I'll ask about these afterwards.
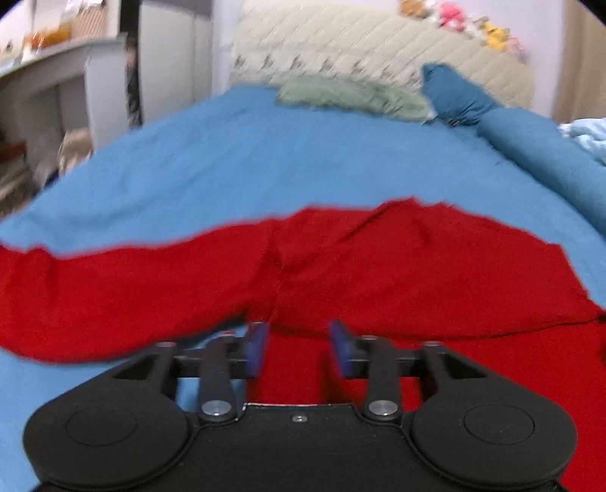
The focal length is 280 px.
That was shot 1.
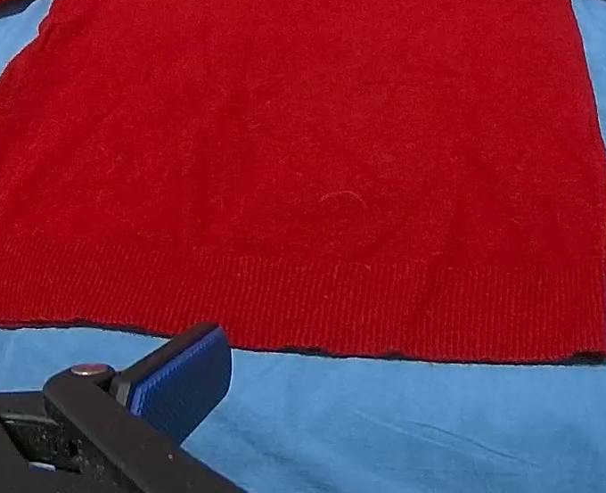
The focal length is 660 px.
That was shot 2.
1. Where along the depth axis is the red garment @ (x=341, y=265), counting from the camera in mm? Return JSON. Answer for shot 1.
{"answer_mm": 237}
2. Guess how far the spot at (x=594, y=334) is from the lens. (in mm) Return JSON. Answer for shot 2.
{"answer_mm": 325}
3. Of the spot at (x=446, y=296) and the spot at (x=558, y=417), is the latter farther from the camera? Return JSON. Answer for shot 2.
{"answer": false}
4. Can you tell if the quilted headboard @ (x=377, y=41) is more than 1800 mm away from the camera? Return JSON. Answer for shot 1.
{"answer": false}
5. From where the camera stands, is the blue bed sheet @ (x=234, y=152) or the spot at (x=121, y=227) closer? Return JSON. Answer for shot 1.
{"answer": "spot at (x=121, y=227)"}
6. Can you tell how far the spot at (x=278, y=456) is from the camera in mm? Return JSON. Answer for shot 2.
{"answer_mm": 310}
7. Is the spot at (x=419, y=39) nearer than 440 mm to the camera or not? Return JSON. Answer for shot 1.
{"answer": false}
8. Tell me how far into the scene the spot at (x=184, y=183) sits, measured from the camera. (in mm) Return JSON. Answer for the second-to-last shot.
{"answer_mm": 346}
